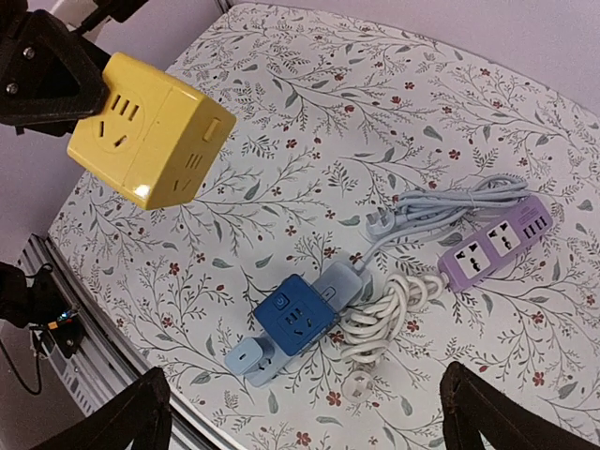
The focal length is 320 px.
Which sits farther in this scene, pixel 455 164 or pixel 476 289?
pixel 455 164

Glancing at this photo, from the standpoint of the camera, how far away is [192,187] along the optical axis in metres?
0.164

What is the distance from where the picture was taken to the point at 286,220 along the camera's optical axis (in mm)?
420

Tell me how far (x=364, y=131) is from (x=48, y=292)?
610 mm

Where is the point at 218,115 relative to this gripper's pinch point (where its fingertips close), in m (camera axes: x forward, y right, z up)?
(0.053, -0.041, 0.105)

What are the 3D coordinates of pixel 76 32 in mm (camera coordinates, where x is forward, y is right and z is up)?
(147, -147, 125)

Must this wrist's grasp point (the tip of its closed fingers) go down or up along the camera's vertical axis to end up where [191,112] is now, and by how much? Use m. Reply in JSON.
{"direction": "up", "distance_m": 0.100}

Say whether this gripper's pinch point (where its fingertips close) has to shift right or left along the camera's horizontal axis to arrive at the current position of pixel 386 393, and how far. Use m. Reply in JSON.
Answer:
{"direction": "right", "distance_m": 0.095}

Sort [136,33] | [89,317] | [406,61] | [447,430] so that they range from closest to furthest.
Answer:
[447,430], [89,317], [406,61], [136,33]

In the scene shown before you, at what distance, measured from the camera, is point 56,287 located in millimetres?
468

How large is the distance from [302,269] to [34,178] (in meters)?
0.592

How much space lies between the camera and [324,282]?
352 millimetres

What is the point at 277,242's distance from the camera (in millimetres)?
412

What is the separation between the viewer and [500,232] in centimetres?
32.3

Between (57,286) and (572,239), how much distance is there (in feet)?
2.752

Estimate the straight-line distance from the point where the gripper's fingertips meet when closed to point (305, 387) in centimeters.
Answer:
28.3

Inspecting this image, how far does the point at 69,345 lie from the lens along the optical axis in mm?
410

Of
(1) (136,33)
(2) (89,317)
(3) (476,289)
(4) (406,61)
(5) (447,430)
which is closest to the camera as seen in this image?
(5) (447,430)

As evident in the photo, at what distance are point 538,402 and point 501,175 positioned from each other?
0.296 meters

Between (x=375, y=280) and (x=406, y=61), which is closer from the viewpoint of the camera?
(x=375, y=280)

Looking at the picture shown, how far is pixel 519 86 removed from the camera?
1.370 feet

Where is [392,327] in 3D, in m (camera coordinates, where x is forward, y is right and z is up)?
(0.335, 0.101, -0.117)

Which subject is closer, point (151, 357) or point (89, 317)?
point (151, 357)

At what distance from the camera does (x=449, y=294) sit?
1.121 ft

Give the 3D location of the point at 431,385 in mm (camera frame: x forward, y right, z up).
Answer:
(309, 147, -184)

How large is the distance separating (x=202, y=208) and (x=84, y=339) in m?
0.305

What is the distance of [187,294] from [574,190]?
569 mm
